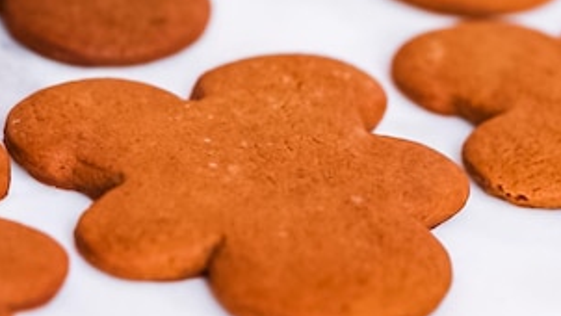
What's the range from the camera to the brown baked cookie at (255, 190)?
It's roughly 388 mm from the lens.
